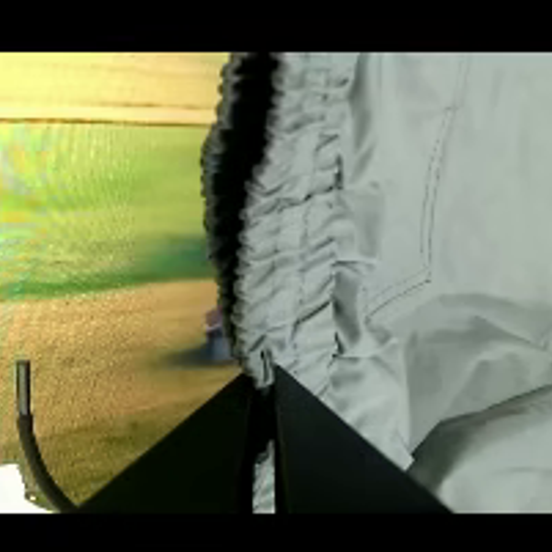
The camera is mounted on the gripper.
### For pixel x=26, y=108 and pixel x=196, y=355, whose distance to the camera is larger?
pixel x=196, y=355

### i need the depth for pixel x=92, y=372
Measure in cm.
24 cm

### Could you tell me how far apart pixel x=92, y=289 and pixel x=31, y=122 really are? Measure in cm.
6 cm

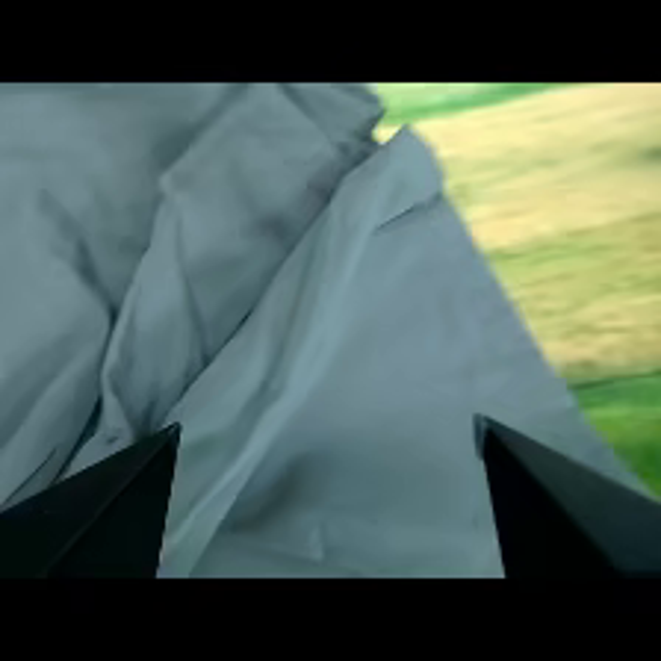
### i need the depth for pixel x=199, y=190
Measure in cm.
33 cm

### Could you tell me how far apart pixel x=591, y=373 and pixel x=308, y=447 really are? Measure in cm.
14 cm

